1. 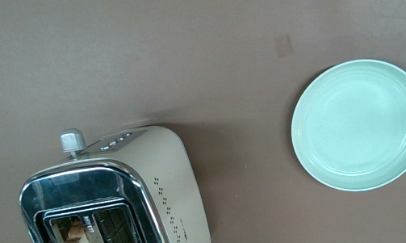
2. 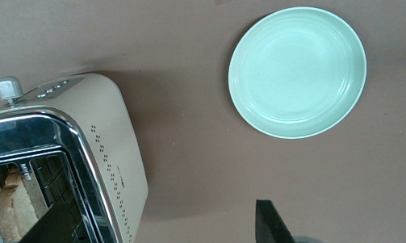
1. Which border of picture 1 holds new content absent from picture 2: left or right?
left
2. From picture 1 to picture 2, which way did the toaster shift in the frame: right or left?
left
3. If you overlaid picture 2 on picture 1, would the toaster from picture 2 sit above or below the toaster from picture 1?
above
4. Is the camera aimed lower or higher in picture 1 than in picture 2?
higher
